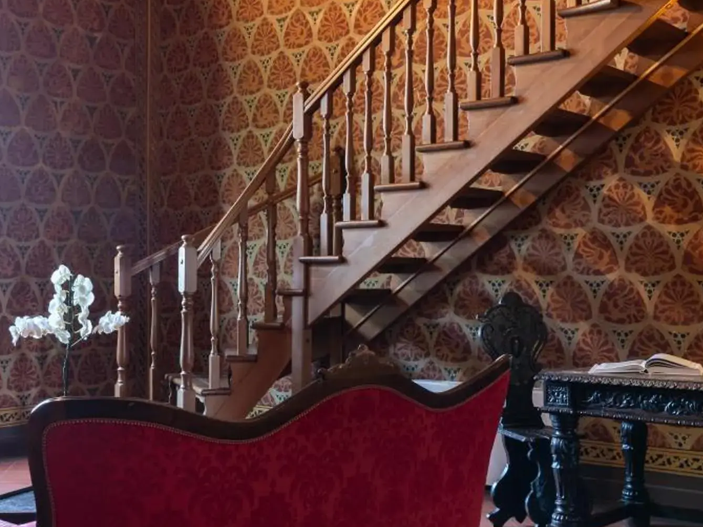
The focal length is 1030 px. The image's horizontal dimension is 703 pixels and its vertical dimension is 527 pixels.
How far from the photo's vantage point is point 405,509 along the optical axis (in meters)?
3.09

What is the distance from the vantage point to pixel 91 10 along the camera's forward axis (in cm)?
794

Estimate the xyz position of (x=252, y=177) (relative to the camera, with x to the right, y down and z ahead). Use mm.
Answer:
(-689, -589, 7185)

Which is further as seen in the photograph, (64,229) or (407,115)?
(64,229)

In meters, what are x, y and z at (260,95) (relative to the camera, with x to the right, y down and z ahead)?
(-0.66, -1.20, 7.54)

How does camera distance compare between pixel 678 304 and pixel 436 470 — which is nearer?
pixel 436 470

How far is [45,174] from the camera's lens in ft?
24.9

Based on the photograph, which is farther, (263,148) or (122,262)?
(263,148)

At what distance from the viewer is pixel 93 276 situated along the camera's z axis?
786 cm

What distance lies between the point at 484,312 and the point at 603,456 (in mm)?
1097

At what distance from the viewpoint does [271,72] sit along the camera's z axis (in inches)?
294

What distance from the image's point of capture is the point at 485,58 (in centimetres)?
632

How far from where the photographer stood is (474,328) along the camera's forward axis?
20.9 ft

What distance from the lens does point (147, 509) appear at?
2.36 m

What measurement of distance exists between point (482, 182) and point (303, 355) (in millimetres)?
1488

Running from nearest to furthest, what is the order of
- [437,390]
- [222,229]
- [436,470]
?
[436,470]
[437,390]
[222,229]

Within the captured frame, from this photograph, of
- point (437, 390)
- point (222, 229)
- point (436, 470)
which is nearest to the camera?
point (436, 470)

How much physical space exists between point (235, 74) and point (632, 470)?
13.7 ft

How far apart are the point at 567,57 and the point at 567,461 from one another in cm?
189

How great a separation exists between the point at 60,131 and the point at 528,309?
12.7ft

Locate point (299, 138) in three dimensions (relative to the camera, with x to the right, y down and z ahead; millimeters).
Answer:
(-292, -690, 5812)

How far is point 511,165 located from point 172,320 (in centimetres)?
325

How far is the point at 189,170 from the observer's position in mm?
7978
